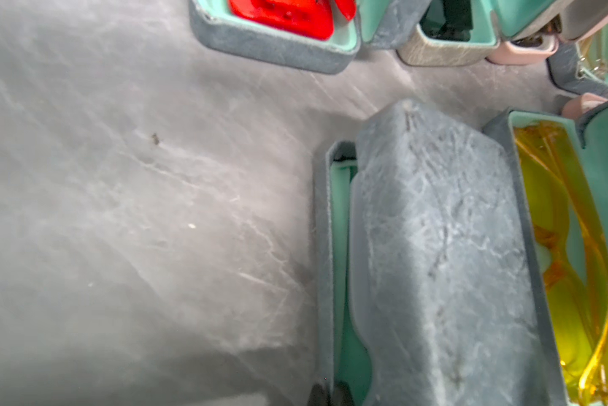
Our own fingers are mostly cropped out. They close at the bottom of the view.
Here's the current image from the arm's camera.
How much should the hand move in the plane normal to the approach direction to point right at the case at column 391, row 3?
1.8 centimeters to the right; 11.0 centimeters up
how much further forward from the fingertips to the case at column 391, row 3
5.5 centimeters
